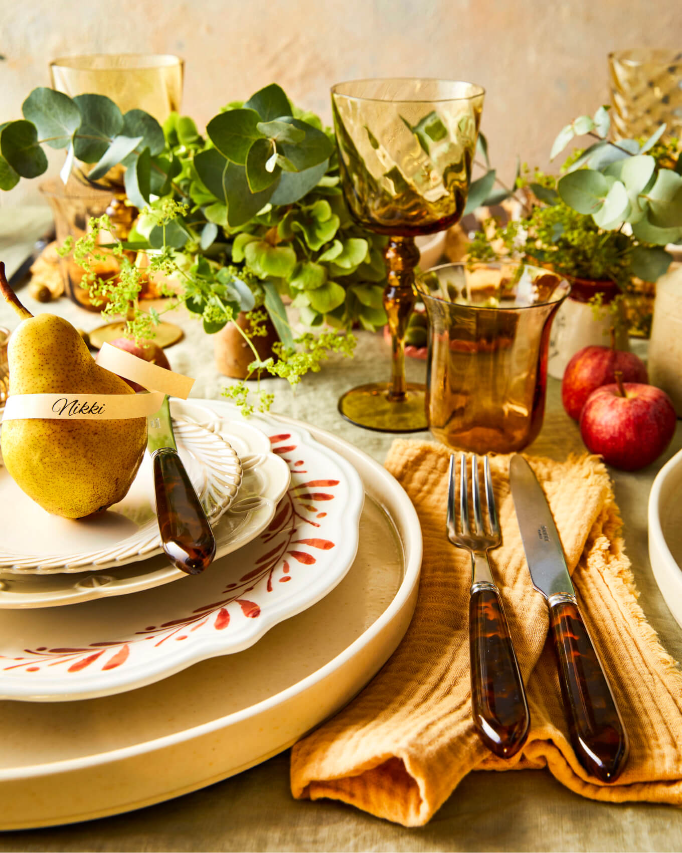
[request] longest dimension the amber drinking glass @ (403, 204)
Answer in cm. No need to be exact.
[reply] about 20 centimeters
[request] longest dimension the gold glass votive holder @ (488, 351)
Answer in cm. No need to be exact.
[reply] about 10 centimeters
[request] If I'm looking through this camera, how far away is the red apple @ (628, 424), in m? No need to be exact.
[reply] about 0.63 meters
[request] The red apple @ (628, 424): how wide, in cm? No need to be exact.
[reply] about 5 centimeters
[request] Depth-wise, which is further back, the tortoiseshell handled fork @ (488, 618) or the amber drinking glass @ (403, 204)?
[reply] the amber drinking glass
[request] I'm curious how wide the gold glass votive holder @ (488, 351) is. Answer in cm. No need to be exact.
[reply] about 6 centimeters
